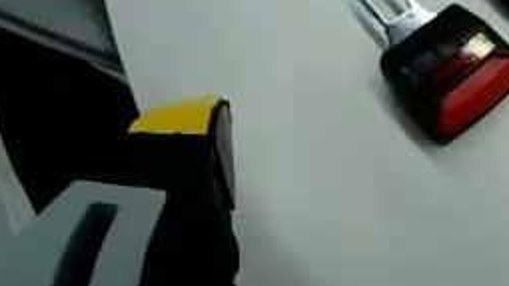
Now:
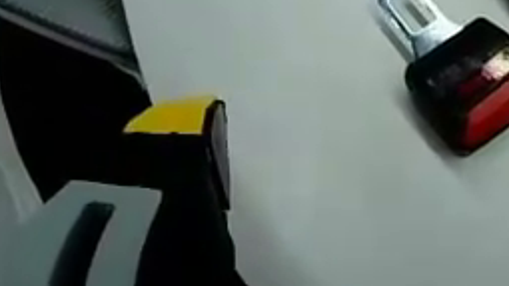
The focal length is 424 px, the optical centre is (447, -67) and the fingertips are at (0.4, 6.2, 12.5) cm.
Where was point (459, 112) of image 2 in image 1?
[434, 98]
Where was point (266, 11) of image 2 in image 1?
[244, 6]
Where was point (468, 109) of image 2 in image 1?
[442, 95]
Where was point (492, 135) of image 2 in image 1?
[469, 122]
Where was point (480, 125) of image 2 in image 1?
[455, 111]
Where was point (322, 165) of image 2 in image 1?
[302, 158]
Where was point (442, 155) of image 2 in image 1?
[420, 144]
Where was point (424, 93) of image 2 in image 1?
[399, 81]
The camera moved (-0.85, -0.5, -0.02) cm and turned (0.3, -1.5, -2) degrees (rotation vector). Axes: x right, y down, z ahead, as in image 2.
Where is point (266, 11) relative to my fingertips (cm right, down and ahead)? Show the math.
Same point in image 1: (244, 6)
Lens distortion: too large to triangulate
Depth ≈ 21.9 cm
Right of the camera ≈ -10.1 cm
Down from the camera ≈ 4.4 cm
From the fingertips = (right, down, depth) - fingertips = (-10.1, 4.4, 21.9) - (0.4, 6.2, 12.5) = (-10.5, -1.8, 9.4) cm
If I closed now, would that point be between the fingertips? no
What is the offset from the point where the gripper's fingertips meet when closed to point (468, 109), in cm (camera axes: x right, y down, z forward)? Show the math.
Same point in image 1: (442, 95)
Lens distortion: large, but it mostly cancels out here
Corrected for the turn = (442, 95) rotated by (-0.3, 1.5, 2) degrees = (447, 97)
Parallax in x = 447 - 468 = -21 px
Pixels from centre = 447 - 447 = 0 px
Depth = (focal length × move right - pixels from centre × move ahead) / parallax = (424 × (-0.85) - 0 × (-0.02)) / (-21) = (-360.4 - 0) / (-21) = -360.4 / (-21) = 17.2 cm
Right of the camera ≈ 0.9 cm
Down from the camera ≈ 7.5 cm
From the fingertips = (right, down, depth) - fingertips = (0.9, 7.5, 17.2) - (0.4, 6.2, 12.5) = (0.5, 1.3, 4.7) cm
If I closed now, would that point be between the fingertips? no
